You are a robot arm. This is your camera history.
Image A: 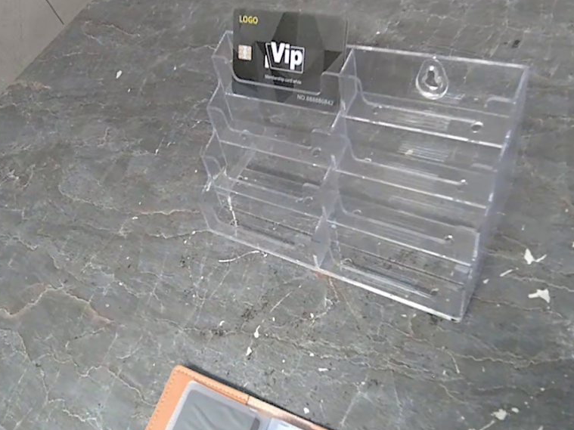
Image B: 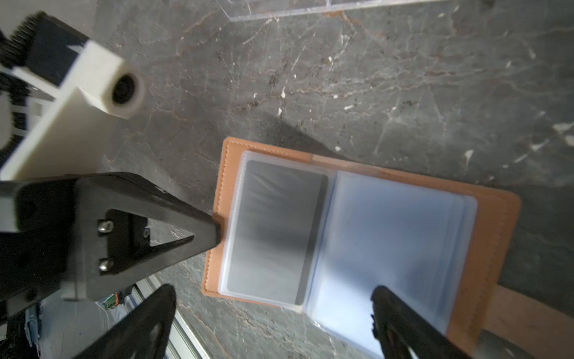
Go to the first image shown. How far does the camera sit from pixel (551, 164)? 354 millimeters
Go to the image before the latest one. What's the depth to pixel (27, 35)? 689 millimeters
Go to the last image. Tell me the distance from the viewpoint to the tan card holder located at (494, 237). 96 millimeters
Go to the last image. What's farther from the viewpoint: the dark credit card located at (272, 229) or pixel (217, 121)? pixel (217, 121)
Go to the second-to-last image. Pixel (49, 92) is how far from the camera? 572 millimeters
